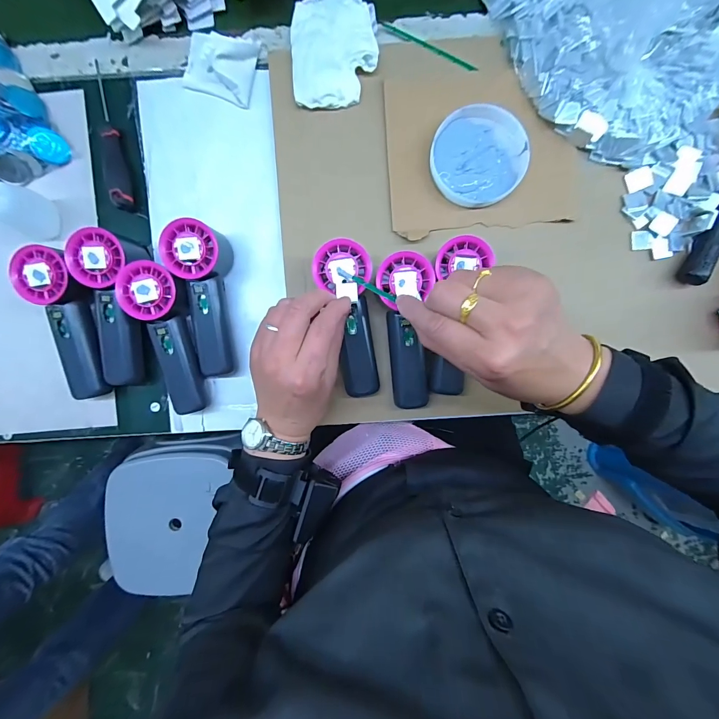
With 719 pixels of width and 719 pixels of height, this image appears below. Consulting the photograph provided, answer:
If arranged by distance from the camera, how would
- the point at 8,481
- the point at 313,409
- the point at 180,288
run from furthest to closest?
1. the point at 8,481
2. the point at 180,288
3. the point at 313,409

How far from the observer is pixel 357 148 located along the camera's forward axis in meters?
0.377

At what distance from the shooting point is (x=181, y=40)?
1.261 ft

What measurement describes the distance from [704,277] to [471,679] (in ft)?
1.435

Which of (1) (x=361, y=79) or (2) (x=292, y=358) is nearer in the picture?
(2) (x=292, y=358)

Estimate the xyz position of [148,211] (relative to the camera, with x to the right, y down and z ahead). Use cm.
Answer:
(-23.7, -16.7, 38.3)

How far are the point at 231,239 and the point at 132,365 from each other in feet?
0.570

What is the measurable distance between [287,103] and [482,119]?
0.213 m

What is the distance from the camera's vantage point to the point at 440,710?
0.479 ft

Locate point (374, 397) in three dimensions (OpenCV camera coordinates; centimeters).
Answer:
(1.7, 4.3, 38.5)

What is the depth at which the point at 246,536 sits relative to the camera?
31.1cm

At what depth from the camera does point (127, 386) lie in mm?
384

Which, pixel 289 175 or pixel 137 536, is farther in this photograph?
pixel 137 536

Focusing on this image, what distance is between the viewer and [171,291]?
33.7cm

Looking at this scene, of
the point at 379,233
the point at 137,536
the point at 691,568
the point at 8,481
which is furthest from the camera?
the point at 8,481

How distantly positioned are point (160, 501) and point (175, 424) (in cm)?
44.5

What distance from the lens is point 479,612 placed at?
18.7 centimetres

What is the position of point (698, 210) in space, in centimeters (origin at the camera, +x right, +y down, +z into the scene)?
(36.4, -16.0, 36.7)

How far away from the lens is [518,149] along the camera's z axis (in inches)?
14.40

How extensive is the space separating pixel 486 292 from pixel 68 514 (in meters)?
1.160

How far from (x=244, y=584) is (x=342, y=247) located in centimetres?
32.6

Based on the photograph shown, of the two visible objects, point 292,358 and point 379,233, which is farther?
point 379,233

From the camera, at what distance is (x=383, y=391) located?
1.268 ft
